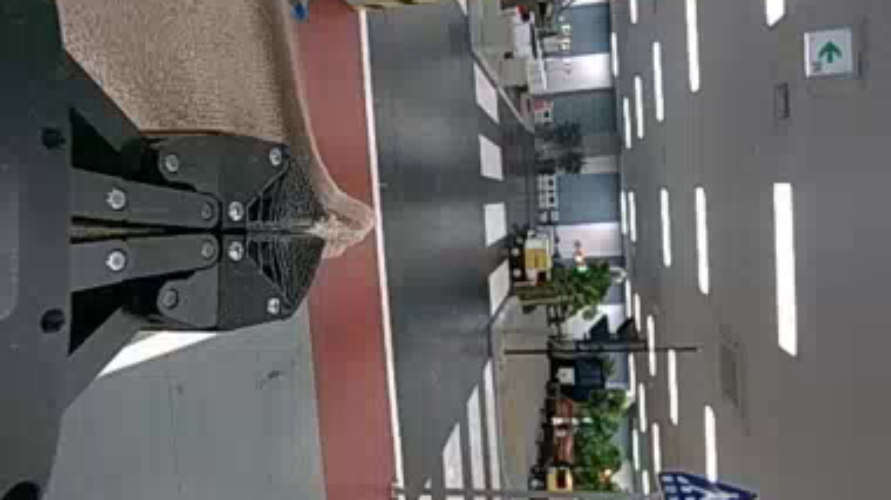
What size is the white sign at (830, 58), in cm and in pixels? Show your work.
Physical span ≈ 24.0 cm
Endpoints: (830, 29), (830, 76)
Span in pixels = 76 - 29 = 47 px
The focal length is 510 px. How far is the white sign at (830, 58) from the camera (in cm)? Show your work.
Distance from the camera = focal length · physical span / span in pixels = 510 · 24.0 / 47 = 260.4 cm
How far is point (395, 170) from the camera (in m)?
3.452
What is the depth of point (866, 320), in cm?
273.8
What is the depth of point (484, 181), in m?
6.738
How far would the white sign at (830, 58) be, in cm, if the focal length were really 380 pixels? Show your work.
Distance from the camera = focal length · physical span / span in pixels = 380 · 24.0 / 47 = 194.0 cm
